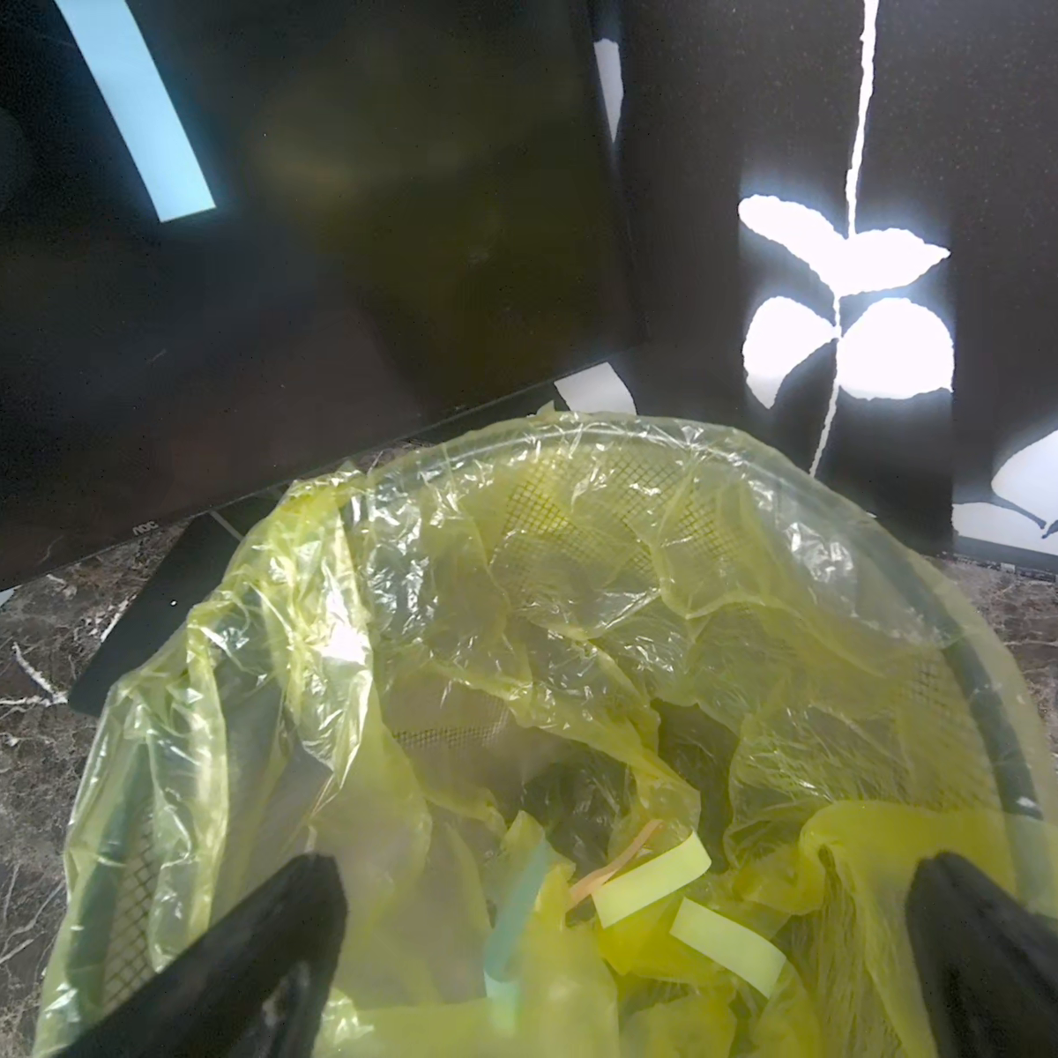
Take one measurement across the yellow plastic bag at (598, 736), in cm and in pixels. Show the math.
Physical span ≈ 24.4 cm
Edge pixels: (98, 736), (1042, 736)
Apparent span = 1042 - 98 = 944 px
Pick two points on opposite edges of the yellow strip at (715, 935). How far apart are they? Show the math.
Physical span ≈ 5.9 cm
Edge pixels: (678, 911), (778, 976)
Apparent span = √((778 - 678)² + (976 - 911)²) = 119 px
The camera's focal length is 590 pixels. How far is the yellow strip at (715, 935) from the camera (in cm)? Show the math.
Depth = focal length · physical span / apparent span = 590 · 5.9 / 119 = 29.3 cm
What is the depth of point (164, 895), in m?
0.152
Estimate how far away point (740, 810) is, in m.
0.309
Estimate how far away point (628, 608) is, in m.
0.277
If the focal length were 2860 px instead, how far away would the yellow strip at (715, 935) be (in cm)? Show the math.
Depth = focal length · physical span / apparent span = 2860 · 5.9 / 119 = 141.8 cm
